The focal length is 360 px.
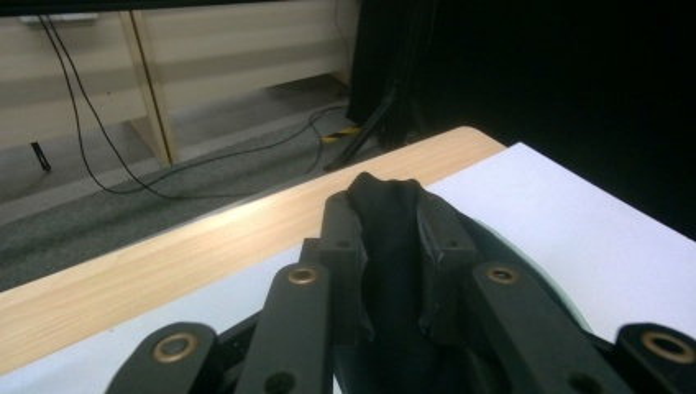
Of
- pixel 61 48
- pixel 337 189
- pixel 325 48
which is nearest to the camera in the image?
pixel 337 189

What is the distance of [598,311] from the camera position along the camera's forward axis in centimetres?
35.1

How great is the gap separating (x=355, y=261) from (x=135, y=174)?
1.541 m

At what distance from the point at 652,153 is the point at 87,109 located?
1.618 metres

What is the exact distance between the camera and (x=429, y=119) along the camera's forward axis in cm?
153.7

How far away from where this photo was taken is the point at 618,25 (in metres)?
0.867

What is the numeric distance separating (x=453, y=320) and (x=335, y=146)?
1639 millimetres

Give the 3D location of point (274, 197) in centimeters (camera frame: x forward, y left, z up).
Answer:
(45.0, 9.1, -0.2)

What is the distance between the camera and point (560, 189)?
0.499 m

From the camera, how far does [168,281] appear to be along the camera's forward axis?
345mm

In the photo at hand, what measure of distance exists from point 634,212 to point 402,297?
1.781ft

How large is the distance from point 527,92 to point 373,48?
0.617 meters

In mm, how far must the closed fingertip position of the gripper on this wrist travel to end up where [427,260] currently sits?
32

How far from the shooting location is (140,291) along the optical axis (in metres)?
0.334

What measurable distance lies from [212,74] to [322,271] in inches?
57.30

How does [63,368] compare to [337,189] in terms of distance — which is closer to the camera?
[63,368]

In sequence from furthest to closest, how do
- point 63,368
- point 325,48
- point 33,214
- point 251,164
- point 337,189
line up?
point 325,48, point 251,164, point 33,214, point 337,189, point 63,368

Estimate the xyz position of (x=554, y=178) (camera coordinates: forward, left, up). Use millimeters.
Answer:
(519, -304, 26)

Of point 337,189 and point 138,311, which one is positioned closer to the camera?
point 138,311

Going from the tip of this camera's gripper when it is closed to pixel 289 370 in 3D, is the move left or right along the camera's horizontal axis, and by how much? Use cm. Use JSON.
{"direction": "left", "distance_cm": 1.9}

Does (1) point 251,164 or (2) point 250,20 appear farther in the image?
(1) point 251,164

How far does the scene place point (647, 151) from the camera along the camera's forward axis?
89.9cm

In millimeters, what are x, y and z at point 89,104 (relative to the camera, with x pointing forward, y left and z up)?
(1101, 805, 287)

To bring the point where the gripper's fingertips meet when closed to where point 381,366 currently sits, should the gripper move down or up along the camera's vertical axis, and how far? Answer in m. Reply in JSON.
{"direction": "down", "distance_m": 0.035}

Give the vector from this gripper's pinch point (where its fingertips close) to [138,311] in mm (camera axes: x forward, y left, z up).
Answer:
(207, 199, -97)

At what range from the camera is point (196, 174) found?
4.671 ft

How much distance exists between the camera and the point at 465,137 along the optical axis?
0.620m
